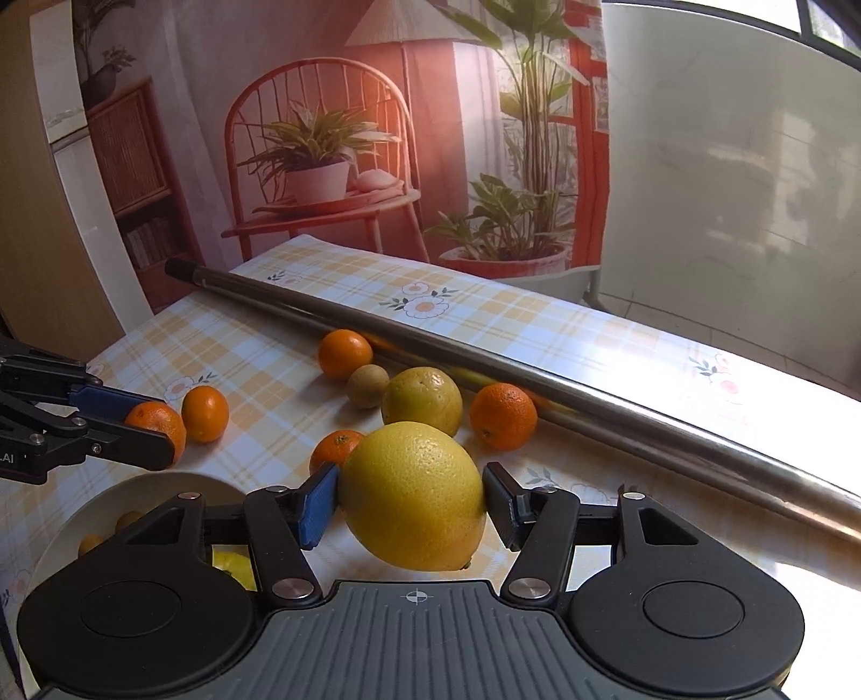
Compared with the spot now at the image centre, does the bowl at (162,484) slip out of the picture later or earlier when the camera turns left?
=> later
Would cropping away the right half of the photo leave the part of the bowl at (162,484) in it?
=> yes
